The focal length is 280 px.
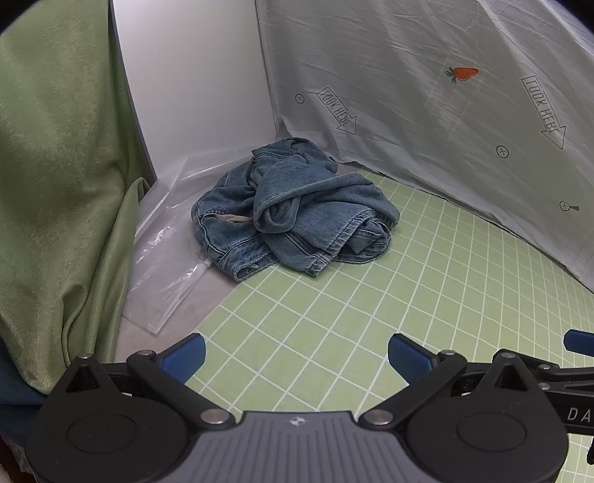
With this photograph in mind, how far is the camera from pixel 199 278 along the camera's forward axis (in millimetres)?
390

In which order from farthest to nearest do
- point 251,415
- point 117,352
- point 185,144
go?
point 185,144
point 117,352
point 251,415

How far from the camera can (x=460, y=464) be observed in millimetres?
38

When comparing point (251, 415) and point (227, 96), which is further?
point (227, 96)

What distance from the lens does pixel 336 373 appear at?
0.974 ft

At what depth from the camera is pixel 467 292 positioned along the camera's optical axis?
37.5 cm

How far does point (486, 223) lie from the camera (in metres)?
0.51

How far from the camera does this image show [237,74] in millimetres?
526

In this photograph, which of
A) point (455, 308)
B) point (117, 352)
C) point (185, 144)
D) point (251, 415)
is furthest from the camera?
point (185, 144)

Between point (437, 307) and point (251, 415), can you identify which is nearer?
point (251, 415)

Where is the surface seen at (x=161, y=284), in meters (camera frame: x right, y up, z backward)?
(-0.196, -0.020, -0.378)

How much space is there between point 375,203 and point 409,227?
101 mm

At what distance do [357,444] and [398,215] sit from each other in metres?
0.45

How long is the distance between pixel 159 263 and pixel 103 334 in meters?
0.15

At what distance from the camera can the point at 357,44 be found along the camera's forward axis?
1.452 feet

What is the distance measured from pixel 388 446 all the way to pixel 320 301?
31.8 cm

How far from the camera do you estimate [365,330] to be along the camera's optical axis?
0.33m

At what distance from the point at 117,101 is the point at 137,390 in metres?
0.53

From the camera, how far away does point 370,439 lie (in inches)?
2.04

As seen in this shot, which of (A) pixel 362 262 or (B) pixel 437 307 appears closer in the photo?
(B) pixel 437 307

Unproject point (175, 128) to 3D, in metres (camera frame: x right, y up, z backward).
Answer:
(-0.235, 0.281, -0.459)

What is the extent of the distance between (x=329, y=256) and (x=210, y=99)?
435 mm

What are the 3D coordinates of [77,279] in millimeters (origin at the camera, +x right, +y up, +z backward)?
(-325, -13, -321)
